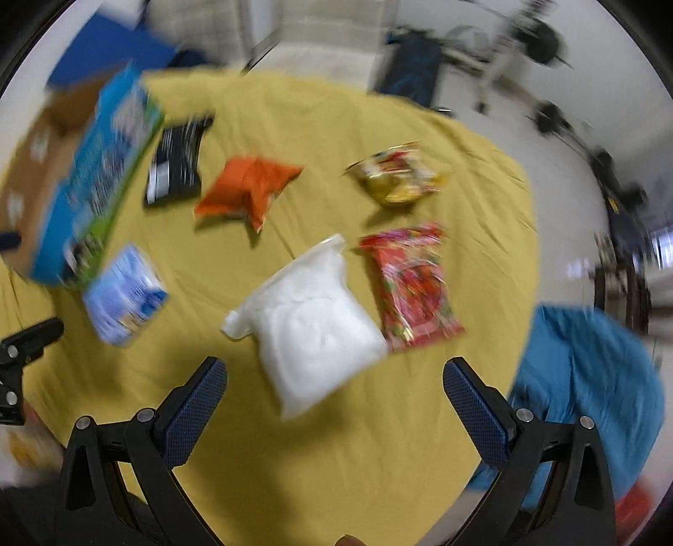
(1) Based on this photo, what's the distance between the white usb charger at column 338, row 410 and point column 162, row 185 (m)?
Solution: white usb charger not visible
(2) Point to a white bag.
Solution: column 311, row 319
